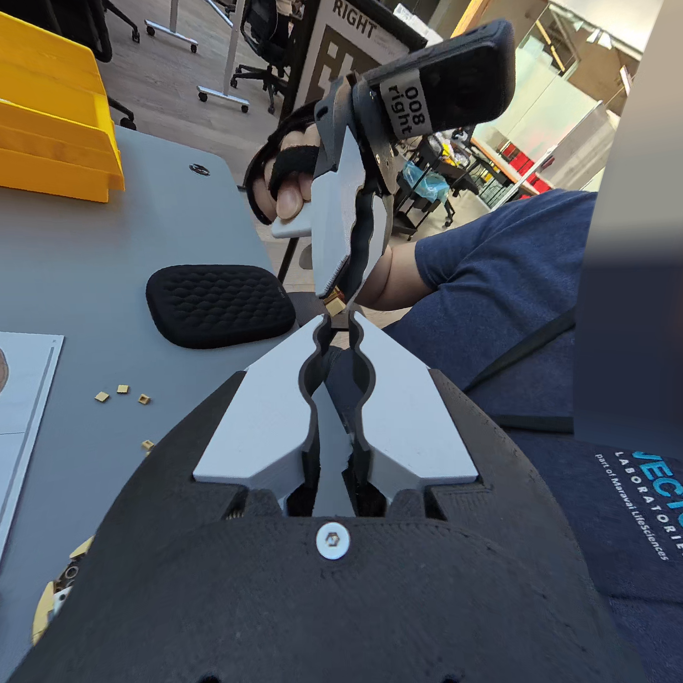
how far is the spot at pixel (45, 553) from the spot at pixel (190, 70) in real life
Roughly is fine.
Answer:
347cm.
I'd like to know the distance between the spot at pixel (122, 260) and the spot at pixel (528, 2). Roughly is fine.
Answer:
728cm.
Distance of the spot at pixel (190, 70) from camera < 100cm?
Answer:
No.
